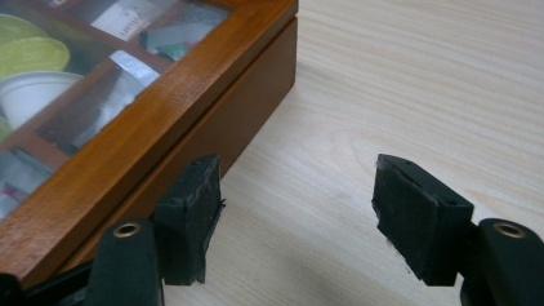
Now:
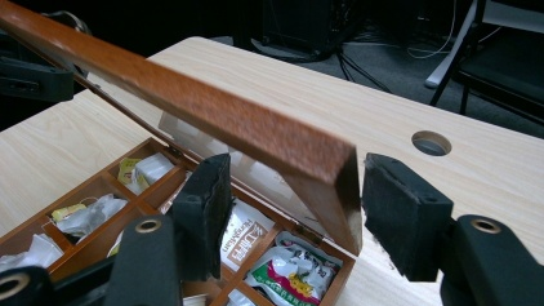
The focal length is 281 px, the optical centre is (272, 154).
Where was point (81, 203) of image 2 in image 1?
out of view
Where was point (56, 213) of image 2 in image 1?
out of view
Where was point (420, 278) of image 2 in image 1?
on the gripper
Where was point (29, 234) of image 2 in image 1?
out of view
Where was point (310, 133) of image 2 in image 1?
moved
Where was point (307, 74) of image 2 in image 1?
out of view
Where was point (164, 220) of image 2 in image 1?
on the gripper
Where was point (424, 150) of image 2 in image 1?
out of view
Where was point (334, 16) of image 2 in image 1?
out of view
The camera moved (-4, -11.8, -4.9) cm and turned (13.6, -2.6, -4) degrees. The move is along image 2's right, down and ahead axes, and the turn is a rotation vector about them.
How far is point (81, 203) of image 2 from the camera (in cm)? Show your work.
Same point in image 1: out of view, so can't triangulate
Depth by eye ≈ 28.3 cm
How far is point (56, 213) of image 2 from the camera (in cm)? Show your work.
Same point in image 1: out of view, so can't triangulate
Depth by eye ≈ 26.3 cm
